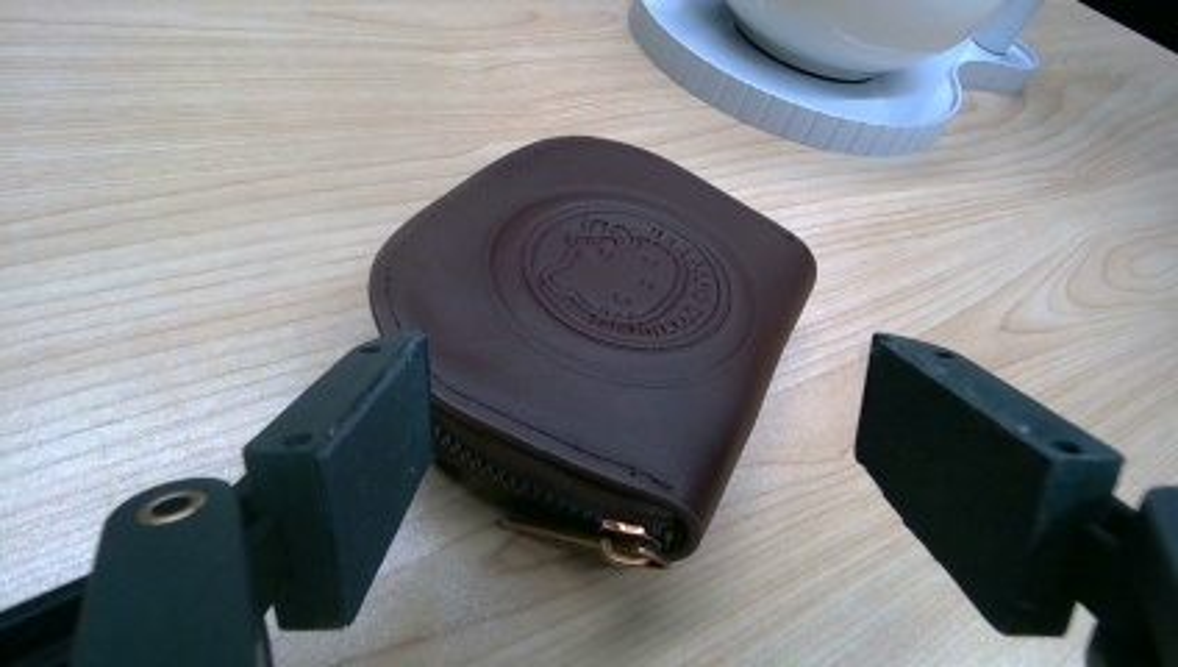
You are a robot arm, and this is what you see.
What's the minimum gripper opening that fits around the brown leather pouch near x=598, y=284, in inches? 3.3 inches
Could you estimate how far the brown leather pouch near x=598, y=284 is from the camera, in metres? 0.134 metres
